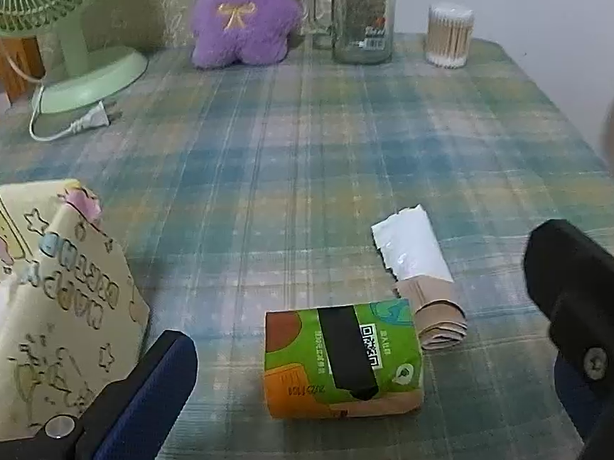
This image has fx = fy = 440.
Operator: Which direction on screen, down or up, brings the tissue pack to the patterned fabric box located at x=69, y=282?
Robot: Up
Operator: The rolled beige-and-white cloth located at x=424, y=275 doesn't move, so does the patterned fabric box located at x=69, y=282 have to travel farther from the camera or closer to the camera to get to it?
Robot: Farther
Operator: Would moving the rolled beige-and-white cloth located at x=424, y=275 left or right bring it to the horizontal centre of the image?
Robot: Left
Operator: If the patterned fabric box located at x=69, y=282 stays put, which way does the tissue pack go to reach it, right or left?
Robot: Left
